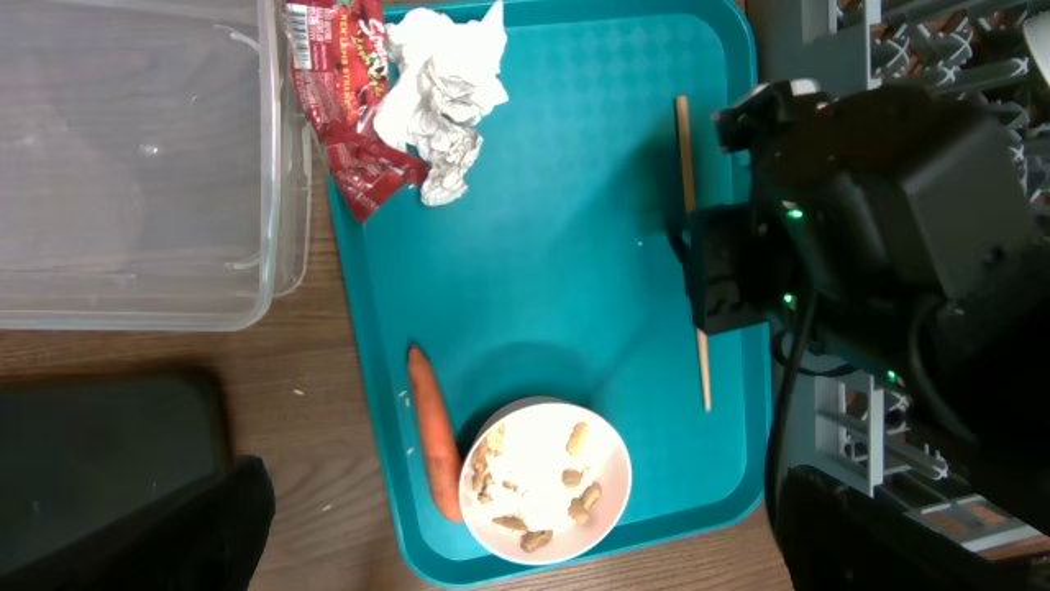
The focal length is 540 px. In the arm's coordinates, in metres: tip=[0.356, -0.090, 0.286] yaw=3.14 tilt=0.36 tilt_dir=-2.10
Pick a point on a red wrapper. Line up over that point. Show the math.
Red wrapper: pixel (337, 32)
Going straight down, the gripper lands at: (449, 285)
Offset right in the picture ≈ -0.064 m
Offset up in the picture ≈ 0.153 m
Picture right, in the arm's axes = (cos(yaw), sin(yaw)) = (cos(3.14), sin(3.14)) = (-1.000, 0.002)
Picture up, in the arm's axes = (-sin(yaw), cos(yaw)) = (-0.002, -1.000)
Move = offset right × picture right + offset up × picture up = -0.064 × (-1.000, 0.002) + 0.153 × (-0.002, -1.000) = (0.064, -0.153) m
Goal = tip + move = (0.356, -0.090) + (0.064, -0.153) = (0.420, -0.243) m
Length of the move = √(0.064² + (-0.153)²) = 0.166 m
Lined up before moving (within 0.02 m)? 0.166 ≥ 0.02, so no
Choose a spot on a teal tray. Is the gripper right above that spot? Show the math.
Teal tray: pixel (522, 278)
Going straight down, the gripper lands at: (449, 285)
Offset right in the picture ≈ 0.052 m
Offset up in the picture ≈ 0.004 m
Picture right, in the arm's axes = (cos(yaw), sin(yaw)) = (cos(3.14), sin(3.14)) = (-1.000, 0.002)
Picture up, in the arm's axes = (-sin(yaw), cos(yaw)) = (-0.002, -1.000)
Move = offset right × picture right + offset up × picture up = 0.052 × (-1.000, 0.002) + 0.004 × (-0.002, -1.000) = (-0.052, -0.004) m
Goal = tip + move = (0.356, -0.090) + (-0.052, -0.004) = (0.304, -0.094) m
Length of the move = √((-0.052)² + (-0.004)²) = 0.052 m
Lined up (within 0.02 m)? 0.052 ≥ 0.02, so no
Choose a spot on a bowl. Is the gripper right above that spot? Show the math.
Bowl: pixel (537, 416)
Going straight down, the gripper lands at: (449, 285)
Offset right in the picture ≈ 0.061 m
Offset up in the picture ≈ -0.096 m
Picture right, in the arm's axes = (cos(yaw), sin(yaw)) = (cos(3.14), sin(3.14)) = (-1.000, 0.002)
Picture up, in the arm's axes = (-sin(yaw), cos(yaw)) = (-0.002, -1.000)
Move = offset right × picture right + offset up × picture up = 0.061 × (-1.000, 0.002) + (-0.096) × (-0.002, -1.000) = (-0.061, 0.096) m
Goal = tip + move = (0.356, -0.090) + (-0.061, 0.096) = (0.295, 0.006) m
Length of the move = √((-0.061)² + 0.096²) = 0.114 m
Lined up (within 0.02 m)? 0.114 ≥ 0.02, so no
